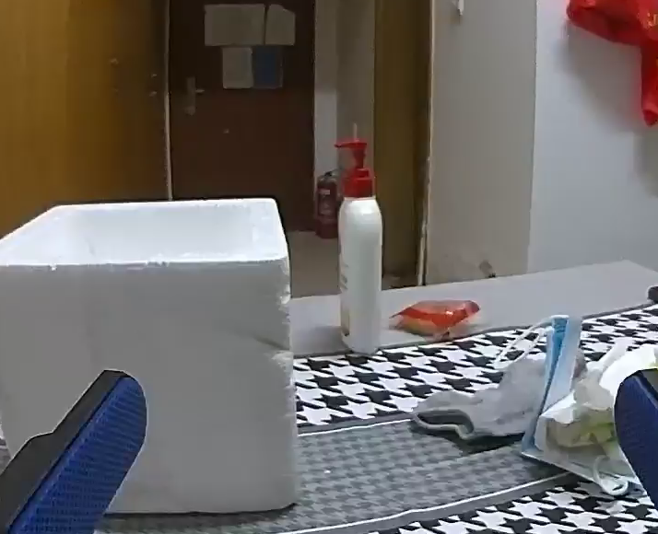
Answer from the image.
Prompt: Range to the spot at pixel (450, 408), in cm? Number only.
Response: 40.4

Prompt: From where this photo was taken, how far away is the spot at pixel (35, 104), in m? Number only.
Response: 1.328

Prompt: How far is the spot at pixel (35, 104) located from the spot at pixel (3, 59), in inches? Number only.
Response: 6.4

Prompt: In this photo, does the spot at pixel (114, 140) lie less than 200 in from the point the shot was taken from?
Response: Yes.

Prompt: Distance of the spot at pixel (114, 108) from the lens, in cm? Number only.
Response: 199.5

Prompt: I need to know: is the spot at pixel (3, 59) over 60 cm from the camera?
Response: Yes.

